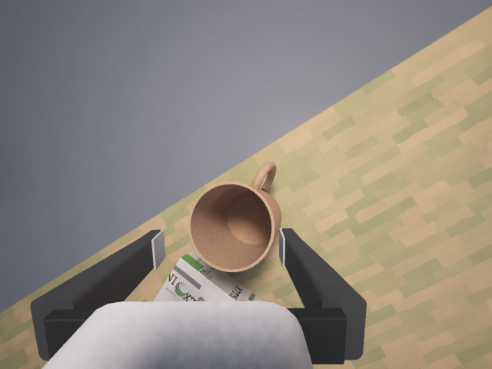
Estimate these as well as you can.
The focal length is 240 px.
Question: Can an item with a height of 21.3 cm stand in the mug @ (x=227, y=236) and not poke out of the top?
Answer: Nope.

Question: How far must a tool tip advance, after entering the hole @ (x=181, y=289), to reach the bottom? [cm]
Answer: 1.2 cm.

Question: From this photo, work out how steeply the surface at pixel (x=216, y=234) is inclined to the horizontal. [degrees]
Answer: 89°.

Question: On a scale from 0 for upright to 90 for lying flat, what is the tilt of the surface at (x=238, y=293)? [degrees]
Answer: 0°.

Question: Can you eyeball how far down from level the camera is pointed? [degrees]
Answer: 77°.

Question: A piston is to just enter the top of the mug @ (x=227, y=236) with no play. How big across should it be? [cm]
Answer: 8.4 cm.

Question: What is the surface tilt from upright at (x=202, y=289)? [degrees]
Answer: 90°.

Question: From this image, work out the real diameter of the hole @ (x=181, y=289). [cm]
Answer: 1.9 cm.

